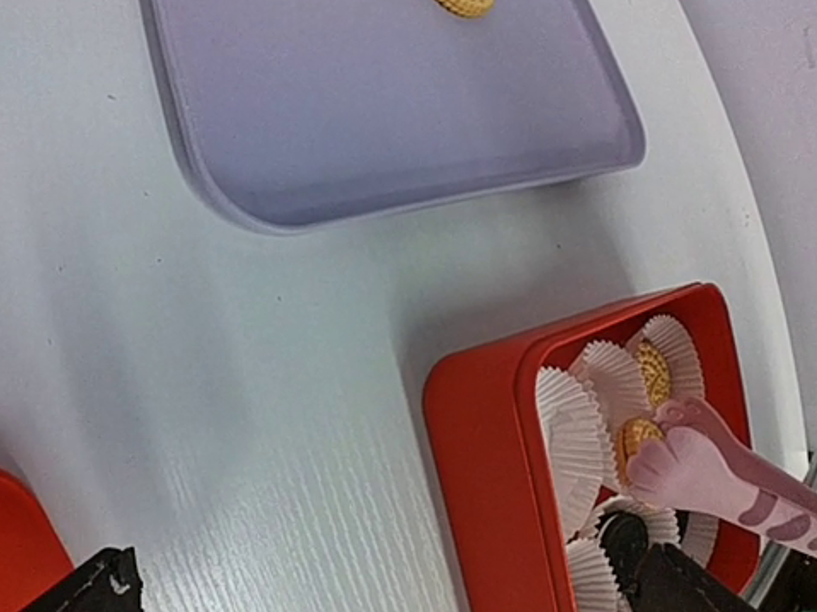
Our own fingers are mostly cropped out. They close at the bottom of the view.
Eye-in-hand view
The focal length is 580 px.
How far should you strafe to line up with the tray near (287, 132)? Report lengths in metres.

Left by 0.040 metres.

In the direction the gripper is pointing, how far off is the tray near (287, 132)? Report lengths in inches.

About 6.5 inches.

